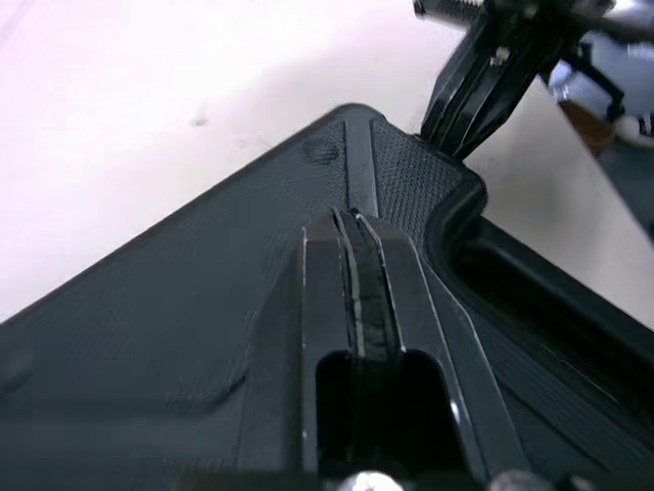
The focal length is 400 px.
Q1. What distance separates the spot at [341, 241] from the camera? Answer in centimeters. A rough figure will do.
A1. 7 cm

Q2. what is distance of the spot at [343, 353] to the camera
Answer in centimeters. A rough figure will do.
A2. 6 cm

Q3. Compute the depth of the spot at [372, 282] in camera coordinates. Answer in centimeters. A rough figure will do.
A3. 7 cm

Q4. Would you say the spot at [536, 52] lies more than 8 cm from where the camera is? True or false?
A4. True

